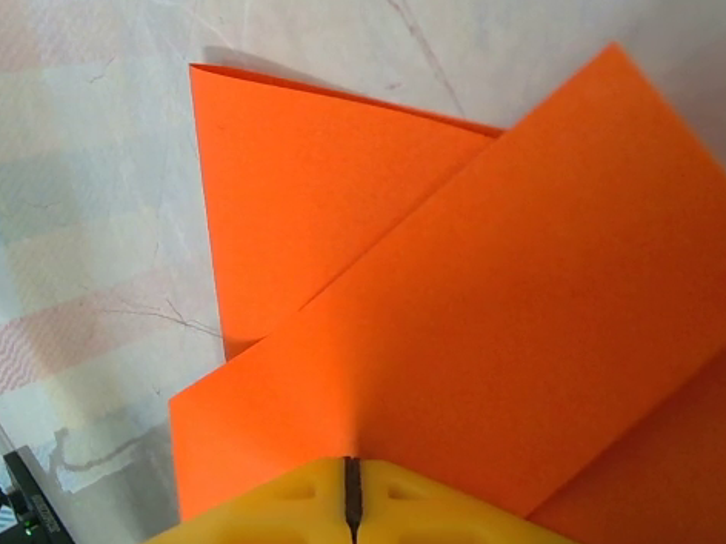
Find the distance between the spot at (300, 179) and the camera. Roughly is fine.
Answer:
0.08 m
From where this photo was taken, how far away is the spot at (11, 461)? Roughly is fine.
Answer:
0.49 m
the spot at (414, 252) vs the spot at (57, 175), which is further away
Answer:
The spot at (57, 175)
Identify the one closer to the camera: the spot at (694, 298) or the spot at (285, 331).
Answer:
The spot at (694, 298)
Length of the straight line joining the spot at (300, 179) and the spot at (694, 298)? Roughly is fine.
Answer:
0.05 m
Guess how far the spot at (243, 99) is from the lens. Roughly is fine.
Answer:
0.08 m
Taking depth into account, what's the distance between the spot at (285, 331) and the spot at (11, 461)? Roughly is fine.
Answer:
0.50 m
